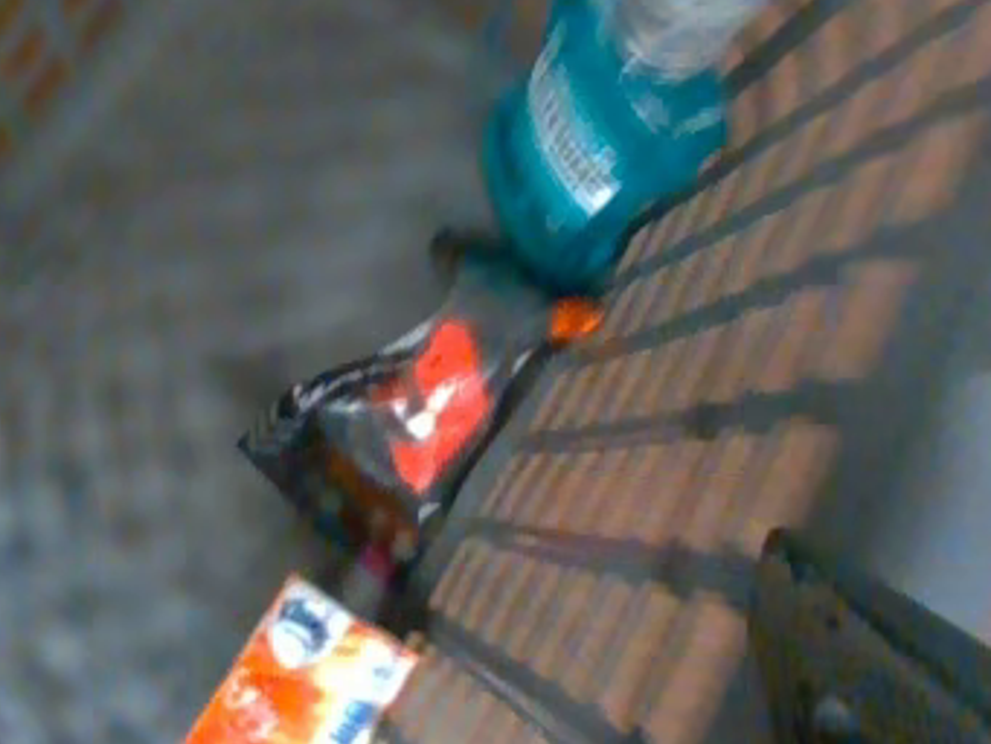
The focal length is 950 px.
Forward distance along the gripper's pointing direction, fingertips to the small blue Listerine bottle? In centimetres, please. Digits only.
19.8

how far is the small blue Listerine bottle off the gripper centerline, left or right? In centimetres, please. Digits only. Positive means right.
+7.0

